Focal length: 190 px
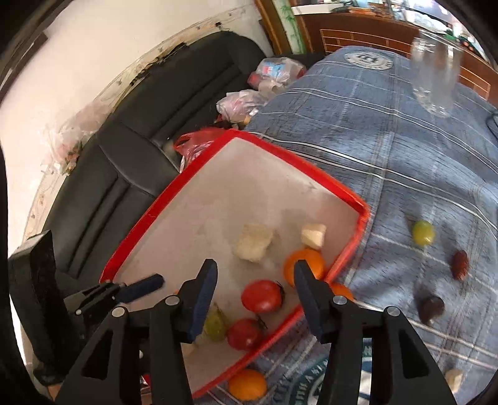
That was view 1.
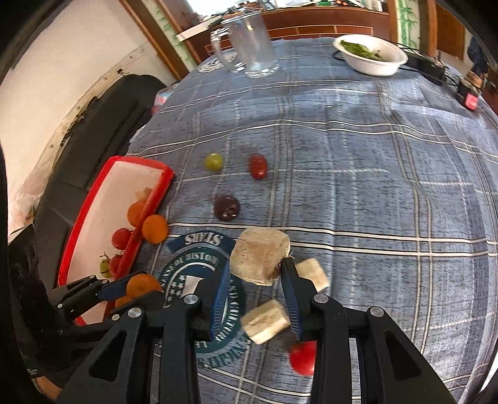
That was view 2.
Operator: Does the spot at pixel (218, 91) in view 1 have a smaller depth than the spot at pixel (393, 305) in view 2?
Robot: Nope.
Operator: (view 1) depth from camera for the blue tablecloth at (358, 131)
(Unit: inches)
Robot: 8.2 inches.
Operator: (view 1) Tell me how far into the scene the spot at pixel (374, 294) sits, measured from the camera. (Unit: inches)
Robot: 5.4 inches.
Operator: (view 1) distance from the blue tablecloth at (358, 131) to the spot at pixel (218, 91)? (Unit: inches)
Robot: 33.2 inches.
